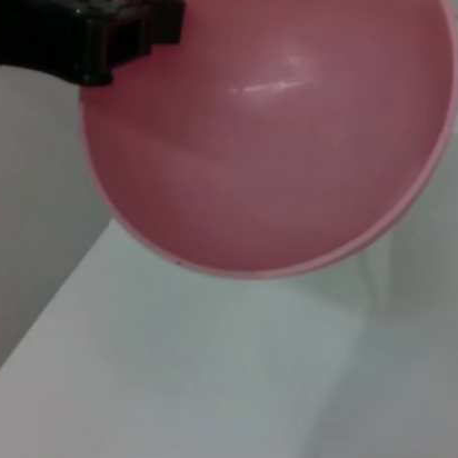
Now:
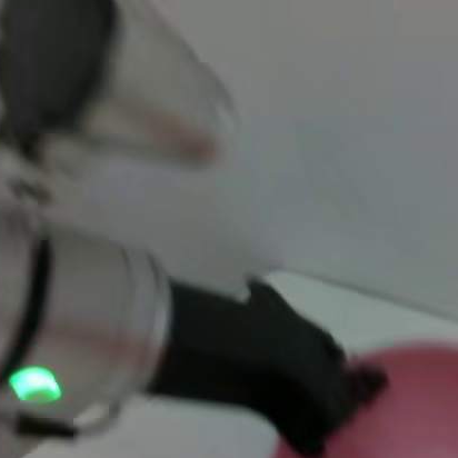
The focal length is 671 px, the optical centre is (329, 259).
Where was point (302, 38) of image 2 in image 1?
out of view
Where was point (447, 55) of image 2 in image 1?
out of view
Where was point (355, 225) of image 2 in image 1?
out of view
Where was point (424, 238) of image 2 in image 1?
out of view
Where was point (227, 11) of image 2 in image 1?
out of view
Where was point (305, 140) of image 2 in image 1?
out of view
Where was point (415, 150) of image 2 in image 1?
out of view
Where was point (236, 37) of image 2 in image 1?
out of view
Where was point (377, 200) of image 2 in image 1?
out of view
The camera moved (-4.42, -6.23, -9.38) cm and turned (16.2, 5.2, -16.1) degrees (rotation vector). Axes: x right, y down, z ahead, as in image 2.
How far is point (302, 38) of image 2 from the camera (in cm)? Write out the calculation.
In image 1: out of view, so can't triangulate
Depth: about 54.2 cm
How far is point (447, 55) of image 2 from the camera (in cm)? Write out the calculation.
In image 1: out of view, so can't triangulate
Depth: about 45.6 cm
